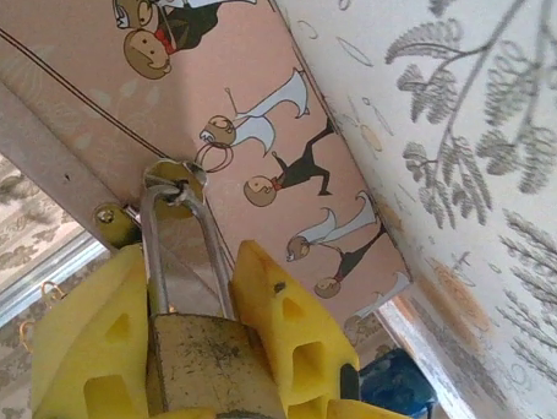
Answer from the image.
Q: How far away from the viewer does the box at (x=269, y=96) sit?
A: 15.0cm
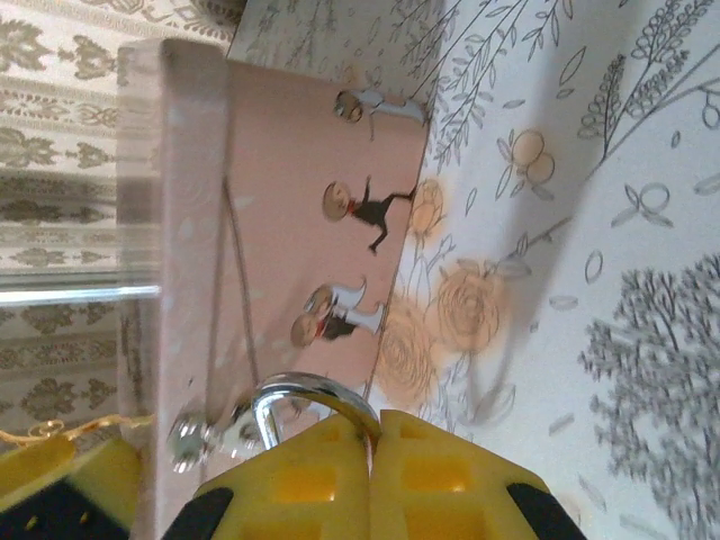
Q: How far away from the viewer does the shiny hasp at (x=186, y=440) sit?
A: 14.7cm
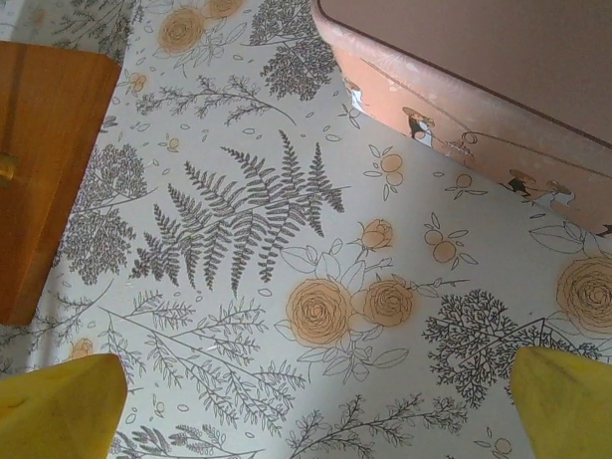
Q: How far away from the viewer does pixel (x=139, y=318) sit?
A: 26.6cm
